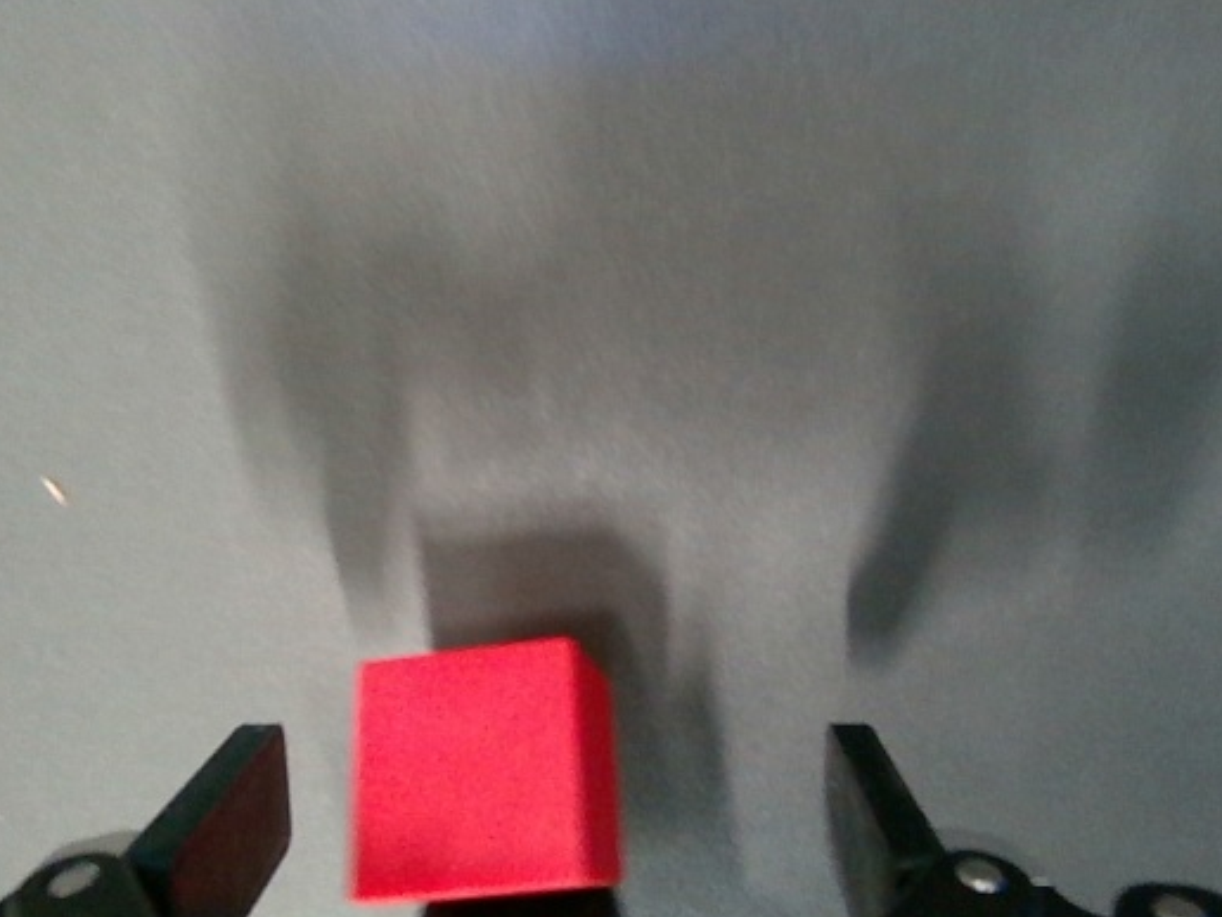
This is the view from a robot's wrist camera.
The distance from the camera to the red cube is 13.8 cm.
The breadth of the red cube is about 4.3 cm.
